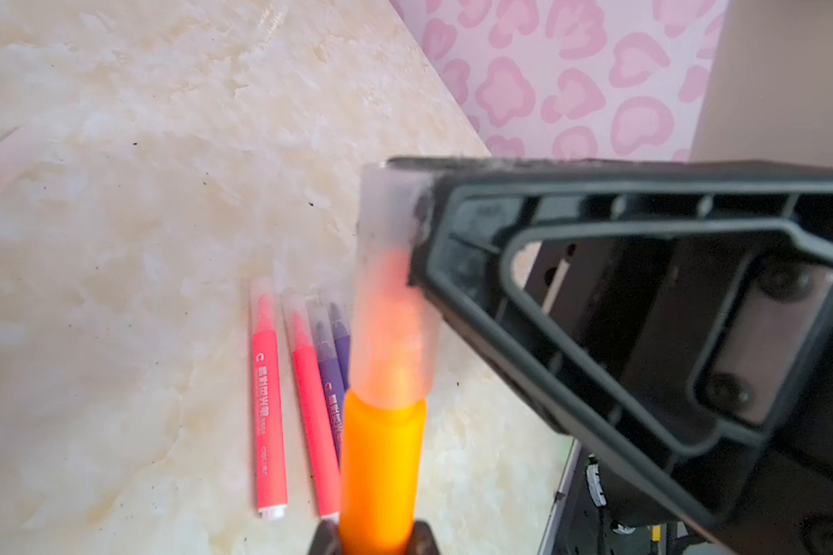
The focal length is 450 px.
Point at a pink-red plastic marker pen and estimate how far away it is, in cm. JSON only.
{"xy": [268, 418], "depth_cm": 25.3}
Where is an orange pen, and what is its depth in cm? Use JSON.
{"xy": [397, 321], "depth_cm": 7.0}
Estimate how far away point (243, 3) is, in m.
0.42
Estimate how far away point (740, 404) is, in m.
0.08
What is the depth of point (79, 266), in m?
0.24
